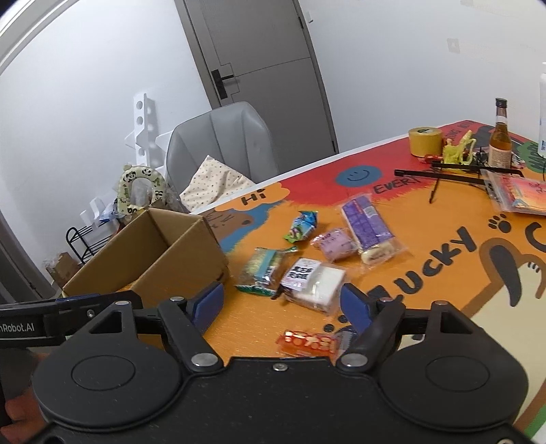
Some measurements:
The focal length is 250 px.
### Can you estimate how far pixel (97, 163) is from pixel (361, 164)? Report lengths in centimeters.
The distance is about 202.8 cm.

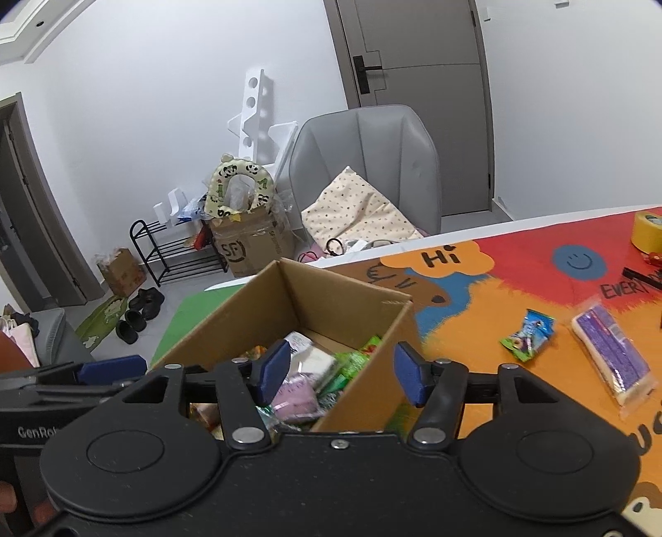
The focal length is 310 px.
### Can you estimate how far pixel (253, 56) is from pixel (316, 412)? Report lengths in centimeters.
The distance is about 185.1 cm.

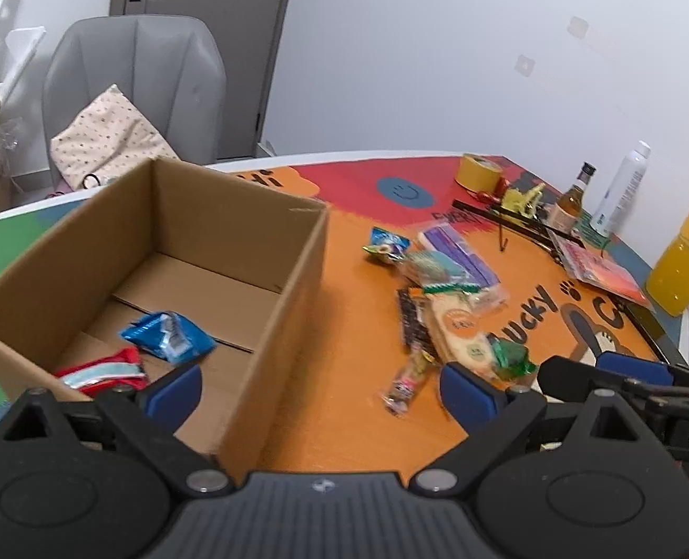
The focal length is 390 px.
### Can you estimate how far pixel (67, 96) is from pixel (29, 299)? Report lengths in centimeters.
The distance is about 80.3 cm.

